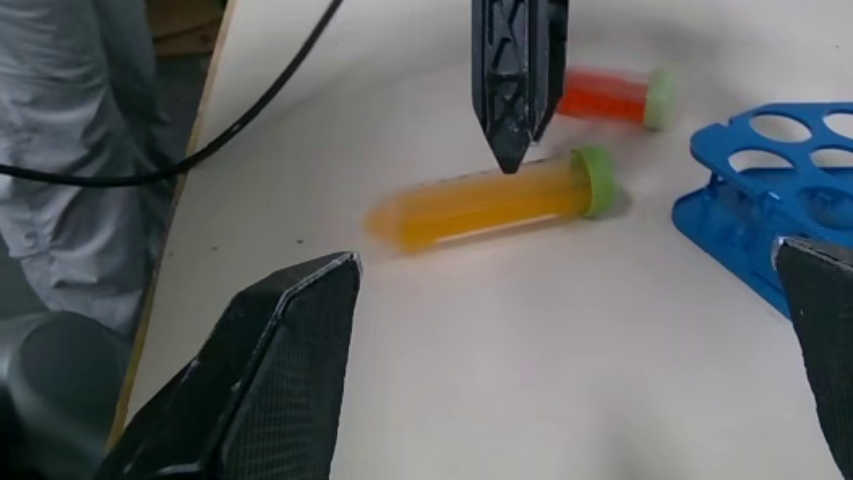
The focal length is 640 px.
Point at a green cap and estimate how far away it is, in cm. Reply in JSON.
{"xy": [592, 158], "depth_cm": 29.0}
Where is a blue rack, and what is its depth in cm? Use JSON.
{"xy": [822, 185], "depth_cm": 25.5}
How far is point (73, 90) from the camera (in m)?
0.882
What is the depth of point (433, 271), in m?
0.271
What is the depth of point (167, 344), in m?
0.244
